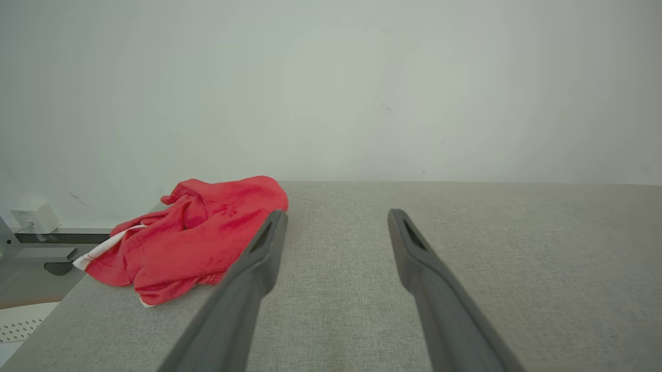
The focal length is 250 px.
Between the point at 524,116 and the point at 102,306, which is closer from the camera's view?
the point at 102,306

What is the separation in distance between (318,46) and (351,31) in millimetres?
78

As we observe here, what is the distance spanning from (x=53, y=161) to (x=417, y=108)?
0.982 meters

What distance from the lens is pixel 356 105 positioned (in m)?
0.628

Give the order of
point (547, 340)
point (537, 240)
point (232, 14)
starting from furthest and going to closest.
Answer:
point (232, 14), point (537, 240), point (547, 340)

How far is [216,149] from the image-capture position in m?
0.668

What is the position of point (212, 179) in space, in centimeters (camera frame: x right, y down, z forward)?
(-32.5, 0.2, 70.2)

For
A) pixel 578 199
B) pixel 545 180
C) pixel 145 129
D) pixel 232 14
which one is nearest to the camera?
pixel 578 199

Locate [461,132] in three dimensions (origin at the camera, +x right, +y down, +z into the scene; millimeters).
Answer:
(343, -123, 673)

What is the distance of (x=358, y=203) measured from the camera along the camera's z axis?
1.182 ft

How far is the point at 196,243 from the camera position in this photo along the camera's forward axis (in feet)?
0.766

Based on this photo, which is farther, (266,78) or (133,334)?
(266,78)

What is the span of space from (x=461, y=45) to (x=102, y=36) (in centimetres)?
80.1

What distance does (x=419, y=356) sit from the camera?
17.8cm

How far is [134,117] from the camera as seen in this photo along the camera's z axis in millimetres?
621

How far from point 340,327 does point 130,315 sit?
182mm

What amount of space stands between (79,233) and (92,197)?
0.150 m

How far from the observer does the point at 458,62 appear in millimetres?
592

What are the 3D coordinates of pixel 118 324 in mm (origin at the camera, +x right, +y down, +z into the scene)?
(-179, 124, 207)

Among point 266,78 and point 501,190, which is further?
point 266,78

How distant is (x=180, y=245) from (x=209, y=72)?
48.8 cm

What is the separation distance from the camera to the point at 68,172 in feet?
2.238

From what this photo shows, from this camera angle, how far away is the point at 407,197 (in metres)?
0.378
